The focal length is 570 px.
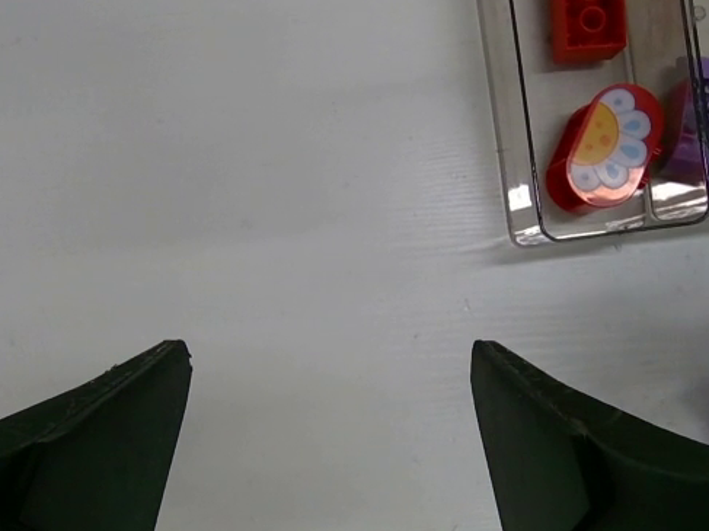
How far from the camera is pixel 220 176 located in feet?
1.07

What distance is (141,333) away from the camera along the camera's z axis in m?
0.32

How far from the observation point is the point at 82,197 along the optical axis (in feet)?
1.08

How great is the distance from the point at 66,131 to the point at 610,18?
1.004 feet

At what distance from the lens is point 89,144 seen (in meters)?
0.33

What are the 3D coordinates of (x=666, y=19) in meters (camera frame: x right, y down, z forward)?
(0.171, -0.135, 0.318)

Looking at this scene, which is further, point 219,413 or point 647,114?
point 219,413

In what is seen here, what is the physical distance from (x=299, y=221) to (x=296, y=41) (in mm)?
102

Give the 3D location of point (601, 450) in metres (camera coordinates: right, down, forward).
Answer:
(0.033, 0.025, 0.075)

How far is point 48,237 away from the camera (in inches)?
12.93

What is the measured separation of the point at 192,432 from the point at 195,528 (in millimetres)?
56

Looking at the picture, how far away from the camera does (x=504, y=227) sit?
0.32 metres

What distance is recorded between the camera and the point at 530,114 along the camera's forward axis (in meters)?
0.32

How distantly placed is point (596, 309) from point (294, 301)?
6.60 inches

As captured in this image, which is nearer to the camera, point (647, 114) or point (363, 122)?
point (647, 114)

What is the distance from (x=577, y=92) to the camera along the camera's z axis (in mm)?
319

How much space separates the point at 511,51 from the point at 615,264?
131mm

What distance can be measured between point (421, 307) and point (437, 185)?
6.9cm

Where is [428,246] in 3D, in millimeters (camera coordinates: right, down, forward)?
(41, -10, 320)

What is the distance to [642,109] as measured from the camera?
285mm
